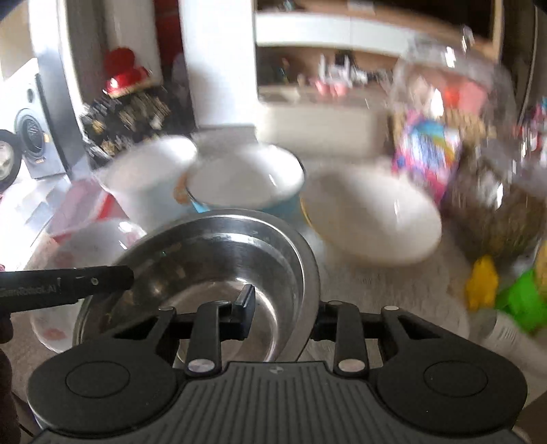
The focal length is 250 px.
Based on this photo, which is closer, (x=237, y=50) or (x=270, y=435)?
(x=270, y=435)

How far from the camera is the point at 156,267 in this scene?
155mm

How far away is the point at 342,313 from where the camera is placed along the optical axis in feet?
0.282

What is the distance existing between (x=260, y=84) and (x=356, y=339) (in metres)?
1.732

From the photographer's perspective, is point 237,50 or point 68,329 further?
point 237,50

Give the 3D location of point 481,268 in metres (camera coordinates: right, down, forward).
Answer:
(0.242, 0.045, 0.227)

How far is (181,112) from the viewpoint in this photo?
0.413 metres

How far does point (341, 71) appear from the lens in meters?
1.558

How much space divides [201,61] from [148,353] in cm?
173.2

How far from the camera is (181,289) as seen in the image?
0.158 m

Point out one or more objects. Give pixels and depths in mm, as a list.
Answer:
- yellow-rimmed bowl (369, 219): 314 mm

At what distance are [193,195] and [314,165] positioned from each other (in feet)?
0.775

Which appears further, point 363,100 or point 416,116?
point 363,100

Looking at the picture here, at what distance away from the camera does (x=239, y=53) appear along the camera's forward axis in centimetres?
126.6

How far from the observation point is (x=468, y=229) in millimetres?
256

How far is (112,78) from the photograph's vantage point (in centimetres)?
100.3

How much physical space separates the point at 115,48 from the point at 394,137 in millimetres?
1689

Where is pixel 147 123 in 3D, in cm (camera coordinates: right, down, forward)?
(-24.6, -20.4, 40.6)
